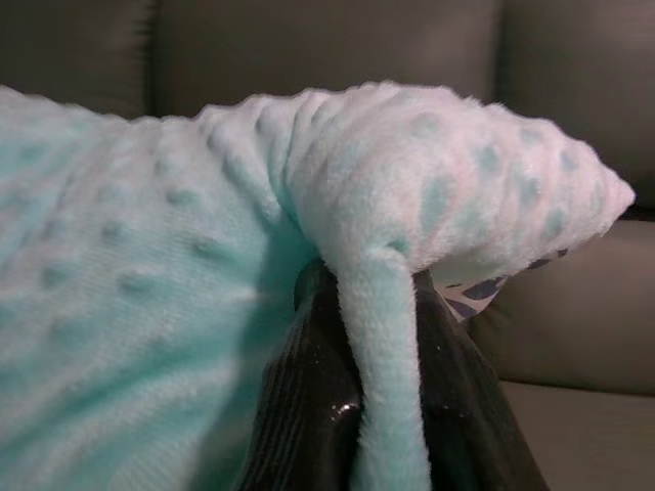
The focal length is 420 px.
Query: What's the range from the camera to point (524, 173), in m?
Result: 0.112 meters
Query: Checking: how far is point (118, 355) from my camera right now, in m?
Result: 0.084 meters
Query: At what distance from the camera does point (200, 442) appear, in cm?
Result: 8.0 centimeters
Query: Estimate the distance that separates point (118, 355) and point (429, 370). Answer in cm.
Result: 6.2 centimeters
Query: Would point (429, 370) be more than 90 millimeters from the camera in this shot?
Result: No
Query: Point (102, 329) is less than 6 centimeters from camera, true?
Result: No
